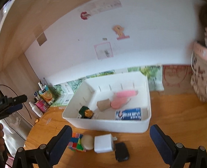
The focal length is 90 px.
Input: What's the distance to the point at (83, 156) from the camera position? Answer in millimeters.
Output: Estimated at 245 mm.
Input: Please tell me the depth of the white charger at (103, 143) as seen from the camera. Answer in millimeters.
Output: The white charger at (103, 143) sits about 237 mm away.
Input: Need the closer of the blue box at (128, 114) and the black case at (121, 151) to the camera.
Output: The black case is nearer the lens.
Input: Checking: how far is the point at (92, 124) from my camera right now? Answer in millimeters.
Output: Maybe 284 mm.
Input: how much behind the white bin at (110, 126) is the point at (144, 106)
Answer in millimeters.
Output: Looks like 68 mm.
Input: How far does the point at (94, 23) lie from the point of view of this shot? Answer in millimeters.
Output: Estimated at 322 mm.
